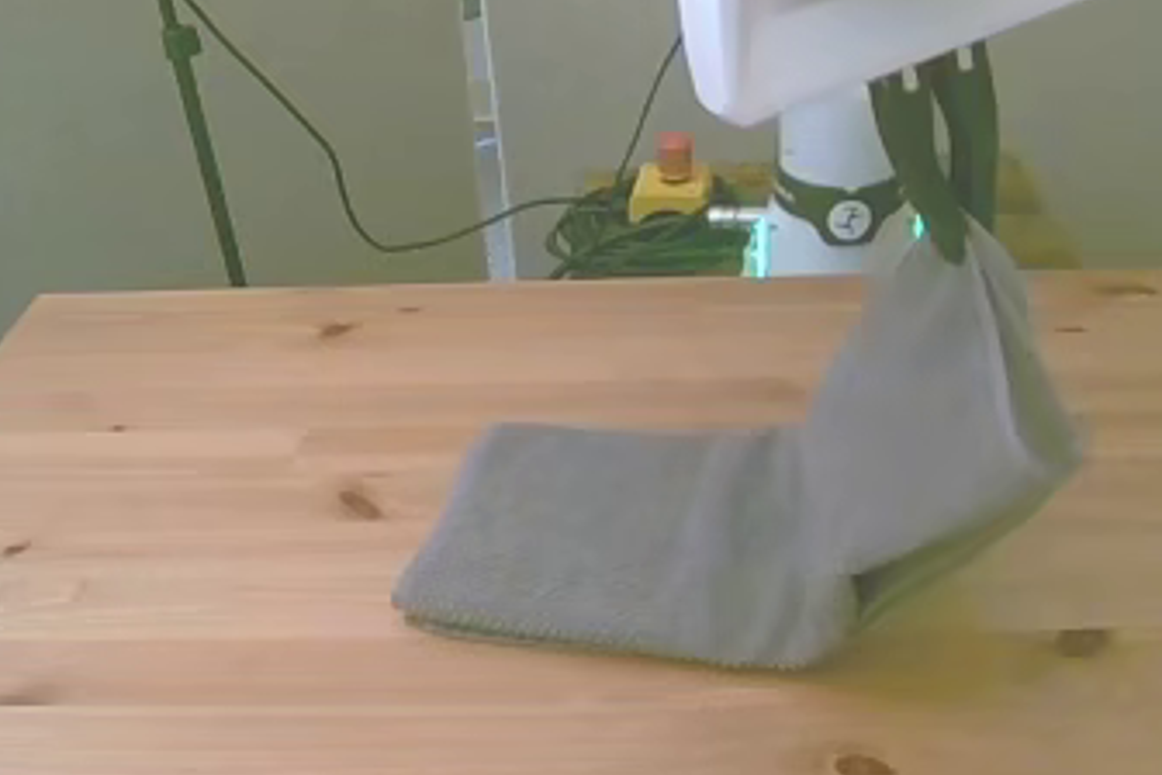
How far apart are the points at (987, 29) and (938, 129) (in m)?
0.046
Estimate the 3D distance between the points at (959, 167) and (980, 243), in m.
0.037
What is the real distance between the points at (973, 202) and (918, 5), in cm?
9.6
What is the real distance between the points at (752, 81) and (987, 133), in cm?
12.1
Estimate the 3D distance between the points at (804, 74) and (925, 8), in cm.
6.0
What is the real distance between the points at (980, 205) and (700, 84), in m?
0.142
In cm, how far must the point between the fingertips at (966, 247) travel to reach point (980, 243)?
1.2
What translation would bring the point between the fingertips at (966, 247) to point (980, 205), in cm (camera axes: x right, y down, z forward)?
0.2, -1.7, -1.8
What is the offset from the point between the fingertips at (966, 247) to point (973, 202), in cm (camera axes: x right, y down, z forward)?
-0.2, -1.8, -2.0
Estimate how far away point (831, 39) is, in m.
0.557
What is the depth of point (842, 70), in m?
0.563
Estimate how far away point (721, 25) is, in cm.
53.7
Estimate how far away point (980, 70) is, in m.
0.592
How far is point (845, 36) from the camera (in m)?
0.559
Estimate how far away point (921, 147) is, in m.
0.595
